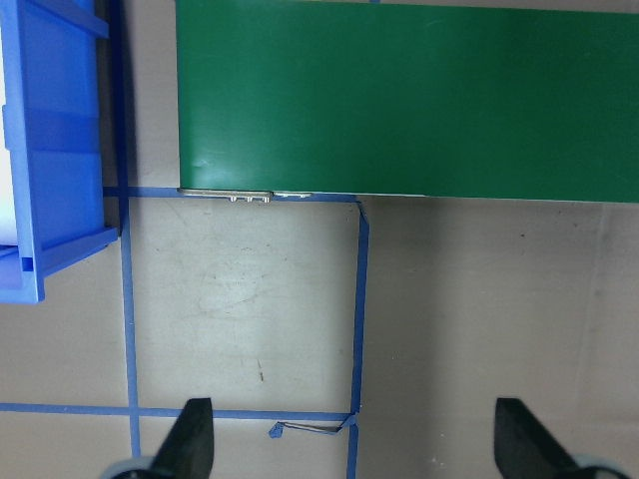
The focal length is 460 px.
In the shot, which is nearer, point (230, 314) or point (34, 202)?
point (34, 202)

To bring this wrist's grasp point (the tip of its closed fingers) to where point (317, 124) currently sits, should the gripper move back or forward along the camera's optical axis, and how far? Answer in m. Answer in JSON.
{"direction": "forward", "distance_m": 0.220}

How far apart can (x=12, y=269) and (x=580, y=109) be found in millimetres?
484

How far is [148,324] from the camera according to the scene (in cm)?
48.4

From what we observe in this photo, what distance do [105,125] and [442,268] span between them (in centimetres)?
36.1

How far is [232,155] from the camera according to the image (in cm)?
38.4

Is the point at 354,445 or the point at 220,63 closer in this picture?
the point at 220,63

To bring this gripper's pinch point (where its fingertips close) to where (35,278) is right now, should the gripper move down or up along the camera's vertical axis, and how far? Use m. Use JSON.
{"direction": "up", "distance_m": 0.031}

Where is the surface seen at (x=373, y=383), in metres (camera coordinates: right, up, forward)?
(0.055, -0.153, 0.496)

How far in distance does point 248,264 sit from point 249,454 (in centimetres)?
21.6

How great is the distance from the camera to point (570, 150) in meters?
0.383

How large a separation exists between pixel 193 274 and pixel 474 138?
29.9cm

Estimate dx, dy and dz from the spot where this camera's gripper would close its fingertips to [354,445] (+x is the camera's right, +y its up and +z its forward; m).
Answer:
(0.024, -0.168, 0.350)

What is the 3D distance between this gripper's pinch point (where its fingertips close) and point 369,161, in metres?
0.258

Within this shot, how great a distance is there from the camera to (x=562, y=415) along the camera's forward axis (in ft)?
1.656

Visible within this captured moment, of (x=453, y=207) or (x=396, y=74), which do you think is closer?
(x=396, y=74)

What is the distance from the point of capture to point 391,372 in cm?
49.4

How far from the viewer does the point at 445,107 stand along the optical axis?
1.241 ft

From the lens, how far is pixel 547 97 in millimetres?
377

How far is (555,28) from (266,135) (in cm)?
24.6

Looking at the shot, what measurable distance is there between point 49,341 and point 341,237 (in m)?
0.327

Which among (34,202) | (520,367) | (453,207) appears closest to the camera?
(34,202)

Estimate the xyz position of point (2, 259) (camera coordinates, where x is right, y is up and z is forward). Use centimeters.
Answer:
(-28.3, -1.6, 40.8)

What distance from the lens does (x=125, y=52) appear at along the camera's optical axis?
43.3cm

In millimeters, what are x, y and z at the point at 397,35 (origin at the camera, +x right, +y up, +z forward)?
(60, 164, 368)

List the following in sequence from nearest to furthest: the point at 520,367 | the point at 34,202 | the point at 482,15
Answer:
the point at 34,202 < the point at 482,15 < the point at 520,367

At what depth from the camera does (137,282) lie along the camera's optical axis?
18.71 inches
